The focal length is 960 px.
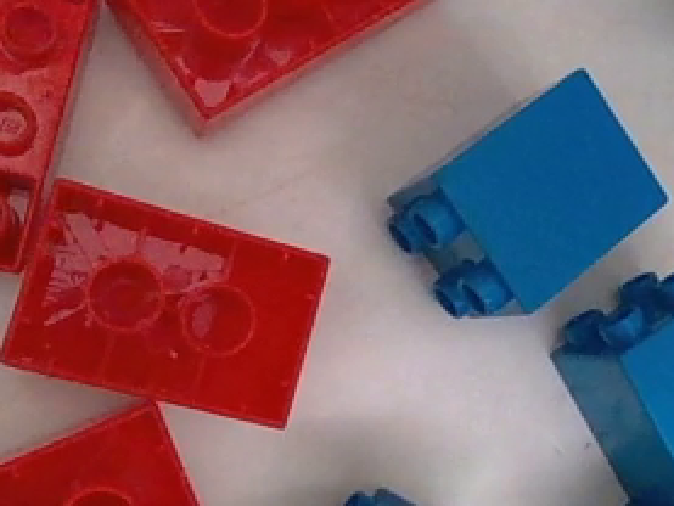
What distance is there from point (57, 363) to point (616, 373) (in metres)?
0.10

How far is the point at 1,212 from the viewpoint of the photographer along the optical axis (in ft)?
0.55

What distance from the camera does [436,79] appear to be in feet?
0.68

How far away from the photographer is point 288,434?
0.19 meters

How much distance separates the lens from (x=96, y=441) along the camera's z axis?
16.4 cm

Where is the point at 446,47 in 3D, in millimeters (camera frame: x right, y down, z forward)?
(24, -44, 207)

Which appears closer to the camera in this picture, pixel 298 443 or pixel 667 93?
pixel 298 443

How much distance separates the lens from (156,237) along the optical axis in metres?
0.17

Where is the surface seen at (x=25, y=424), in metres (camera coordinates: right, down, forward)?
(-0.056, 0.031, 0.182)

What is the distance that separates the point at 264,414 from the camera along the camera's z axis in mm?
169

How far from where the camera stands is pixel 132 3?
17.0cm

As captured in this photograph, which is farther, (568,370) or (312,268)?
(568,370)

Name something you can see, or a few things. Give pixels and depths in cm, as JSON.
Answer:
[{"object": "loose legos", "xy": [653, 392], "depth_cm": 17.7}]

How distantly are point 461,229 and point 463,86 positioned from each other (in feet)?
0.15

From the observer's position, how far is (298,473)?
0.19m

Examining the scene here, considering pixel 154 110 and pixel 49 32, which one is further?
pixel 154 110

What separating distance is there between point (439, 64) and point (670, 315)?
73mm

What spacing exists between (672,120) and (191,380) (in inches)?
4.99
